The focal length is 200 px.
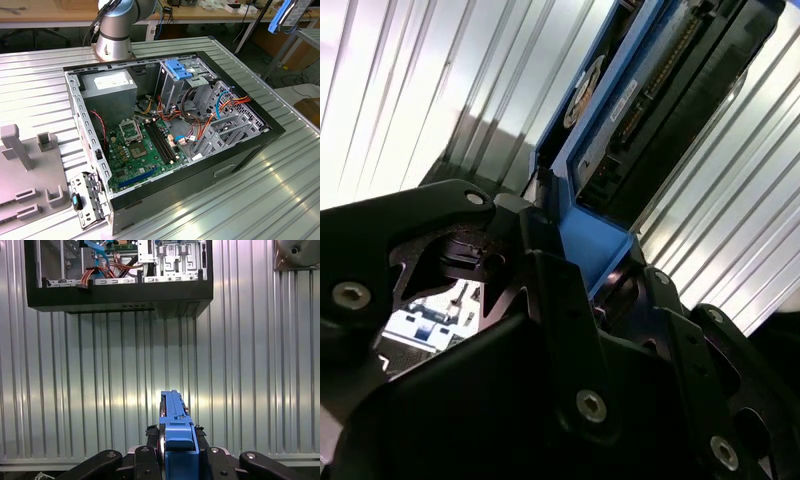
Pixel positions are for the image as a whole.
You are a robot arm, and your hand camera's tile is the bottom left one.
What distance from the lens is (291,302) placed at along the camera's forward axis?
0.531 metres

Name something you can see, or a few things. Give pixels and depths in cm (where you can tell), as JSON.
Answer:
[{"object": "computer case", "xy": [120, 298], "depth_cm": 37.4}, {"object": "disk", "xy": [172, 412]}]

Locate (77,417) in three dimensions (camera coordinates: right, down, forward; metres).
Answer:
(-0.232, 0.153, 0.551)

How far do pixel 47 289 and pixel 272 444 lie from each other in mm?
660

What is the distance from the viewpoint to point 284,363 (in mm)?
533

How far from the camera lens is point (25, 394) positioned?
554 mm

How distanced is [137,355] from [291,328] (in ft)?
1.395

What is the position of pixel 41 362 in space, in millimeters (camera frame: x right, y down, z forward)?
(-334, 1, 552)

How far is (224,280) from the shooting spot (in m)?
0.535

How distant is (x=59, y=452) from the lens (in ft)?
1.819

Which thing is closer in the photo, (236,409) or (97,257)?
(97,257)

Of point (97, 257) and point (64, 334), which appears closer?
point (97, 257)

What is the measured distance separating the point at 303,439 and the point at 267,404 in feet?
0.456

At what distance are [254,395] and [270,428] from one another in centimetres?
10.2

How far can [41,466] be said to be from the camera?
556mm

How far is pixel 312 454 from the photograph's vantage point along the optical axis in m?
0.538

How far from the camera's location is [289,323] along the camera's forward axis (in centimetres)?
53.2

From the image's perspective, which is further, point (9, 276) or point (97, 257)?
point (9, 276)
